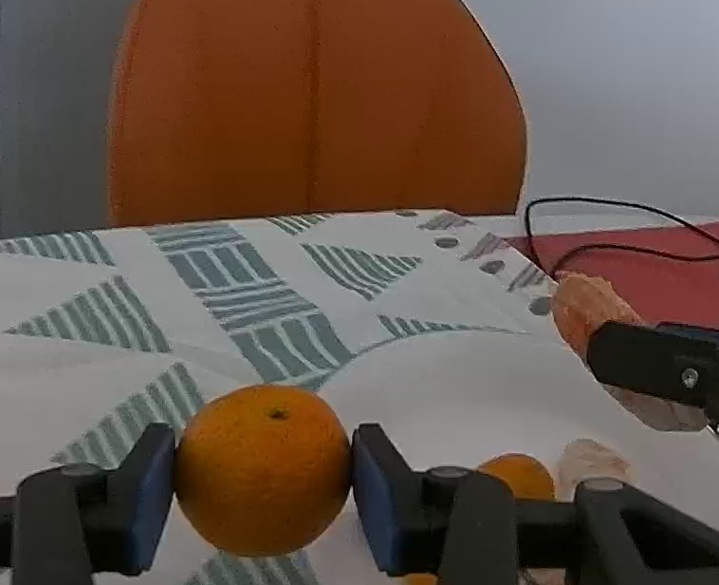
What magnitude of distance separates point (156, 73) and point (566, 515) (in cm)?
55.8

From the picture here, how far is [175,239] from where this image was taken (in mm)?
419

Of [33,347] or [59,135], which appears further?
[59,135]

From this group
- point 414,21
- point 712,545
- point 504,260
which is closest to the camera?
point 712,545

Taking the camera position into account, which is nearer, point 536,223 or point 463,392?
point 463,392

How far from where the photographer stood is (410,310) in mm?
402

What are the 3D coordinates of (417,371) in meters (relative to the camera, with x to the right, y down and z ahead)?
(0.026, 0.035, 0.308)

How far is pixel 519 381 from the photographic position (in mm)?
327

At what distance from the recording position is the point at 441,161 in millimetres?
776

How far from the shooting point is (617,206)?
0.686 metres

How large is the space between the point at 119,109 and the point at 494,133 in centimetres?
41.5

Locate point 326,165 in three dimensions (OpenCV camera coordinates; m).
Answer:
(-0.034, -0.136, 0.753)

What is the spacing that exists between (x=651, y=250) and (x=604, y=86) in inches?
19.35

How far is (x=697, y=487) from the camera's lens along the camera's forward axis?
11.25 inches

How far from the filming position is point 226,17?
62.4cm

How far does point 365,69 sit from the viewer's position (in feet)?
2.425

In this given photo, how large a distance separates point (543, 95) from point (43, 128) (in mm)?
1093

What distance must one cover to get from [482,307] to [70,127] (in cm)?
136.6

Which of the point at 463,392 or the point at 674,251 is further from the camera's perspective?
the point at 674,251

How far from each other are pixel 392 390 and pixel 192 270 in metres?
0.156

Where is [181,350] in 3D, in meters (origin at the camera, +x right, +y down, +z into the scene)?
(-0.084, 0.028, 0.328)

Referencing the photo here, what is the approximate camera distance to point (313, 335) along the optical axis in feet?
1.187

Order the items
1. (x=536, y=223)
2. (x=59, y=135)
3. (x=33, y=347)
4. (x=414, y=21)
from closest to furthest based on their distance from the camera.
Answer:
(x=33, y=347), (x=536, y=223), (x=414, y=21), (x=59, y=135)
